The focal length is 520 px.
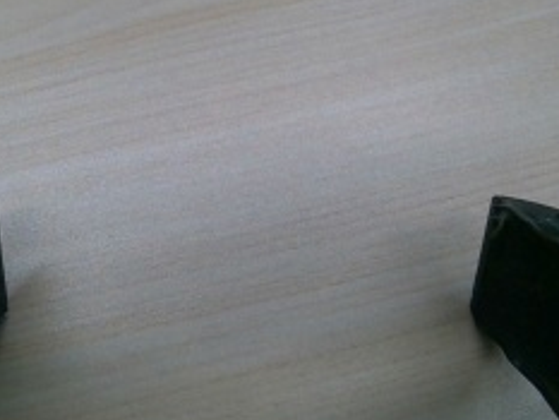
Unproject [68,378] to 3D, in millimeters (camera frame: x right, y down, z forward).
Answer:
(-41, 33, 97)

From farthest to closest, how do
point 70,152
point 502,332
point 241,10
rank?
1. point 241,10
2. point 70,152
3. point 502,332

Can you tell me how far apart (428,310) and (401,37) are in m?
0.072

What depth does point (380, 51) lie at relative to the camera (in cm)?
14.0

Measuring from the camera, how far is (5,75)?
0.123 meters

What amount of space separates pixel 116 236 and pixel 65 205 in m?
0.014

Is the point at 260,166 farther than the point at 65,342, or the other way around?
the point at 260,166

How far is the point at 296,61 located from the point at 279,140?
24 millimetres

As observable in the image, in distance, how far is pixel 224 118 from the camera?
12.6cm

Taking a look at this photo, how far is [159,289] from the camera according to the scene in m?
0.107

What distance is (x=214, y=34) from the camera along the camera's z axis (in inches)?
5.33

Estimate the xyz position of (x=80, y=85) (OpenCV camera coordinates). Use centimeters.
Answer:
(-5.0, -3.2, 12.4)

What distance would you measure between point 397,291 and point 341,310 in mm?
13

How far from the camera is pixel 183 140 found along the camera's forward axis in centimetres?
12.2

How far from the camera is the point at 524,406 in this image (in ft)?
0.352

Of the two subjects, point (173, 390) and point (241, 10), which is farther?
point (241, 10)

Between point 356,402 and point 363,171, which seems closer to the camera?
point 356,402

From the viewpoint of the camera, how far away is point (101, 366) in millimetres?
99

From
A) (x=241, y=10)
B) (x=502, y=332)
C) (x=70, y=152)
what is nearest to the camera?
(x=502, y=332)

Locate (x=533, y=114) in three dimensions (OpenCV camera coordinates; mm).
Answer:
(61, -24, 138)

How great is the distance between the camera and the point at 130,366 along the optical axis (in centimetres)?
10.0

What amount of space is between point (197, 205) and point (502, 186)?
7.0cm
